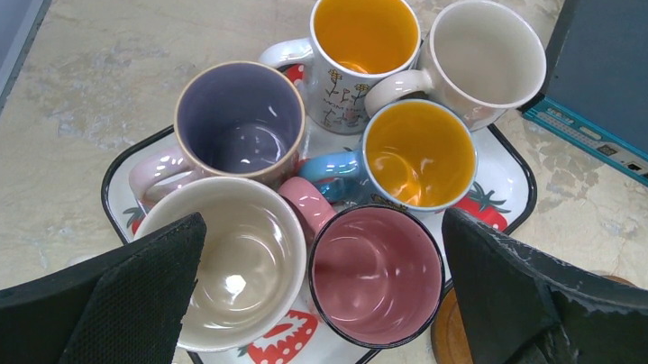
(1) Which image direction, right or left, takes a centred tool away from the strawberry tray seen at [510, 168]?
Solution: left
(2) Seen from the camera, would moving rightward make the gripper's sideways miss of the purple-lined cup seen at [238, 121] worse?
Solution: yes
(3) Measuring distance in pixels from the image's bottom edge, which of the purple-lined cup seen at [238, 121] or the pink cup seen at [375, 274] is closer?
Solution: the pink cup
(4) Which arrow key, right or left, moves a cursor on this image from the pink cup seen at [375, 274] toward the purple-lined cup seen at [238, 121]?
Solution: left
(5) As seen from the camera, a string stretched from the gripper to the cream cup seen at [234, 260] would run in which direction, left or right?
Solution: left
